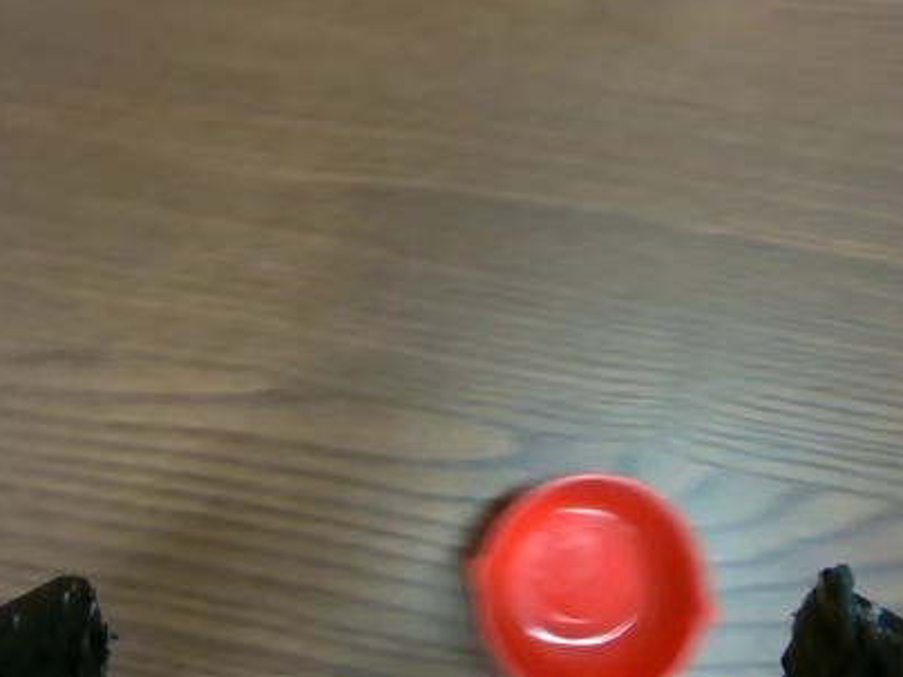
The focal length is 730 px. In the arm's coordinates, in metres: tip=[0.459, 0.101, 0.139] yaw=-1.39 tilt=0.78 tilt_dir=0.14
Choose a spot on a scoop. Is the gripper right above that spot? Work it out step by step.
Scoop: at (588, 590)
Where the gripper would land: (436, 615)
Error right in the image: about 0.046 m
Error up in the image: about 0.008 m
Image right, in the arm's axes = (cos(yaw), sin(yaw)) = (cos(-1.39), sin(-1.39)) = (0.180, -0.984)
Image up, in the arm's axes = (-sin(yaw), cos(yaw)) = (0.984, 0.180)
Move = error right * image right + error up * image up = 0.046 * (0.180, -0.984) + 0.008 * (0.984, 0.180) = (0.016, -0.044) m
New position = tip + move = (0.459, 0.101) + (0.016, -0.044) = (0.475, 0.057) m
Distance to move = sqrt(0.016^2 + (-0.044)^2) = 0.047 m
Lined up (within 0.02 m)? 0.047 >= 0.02, so no
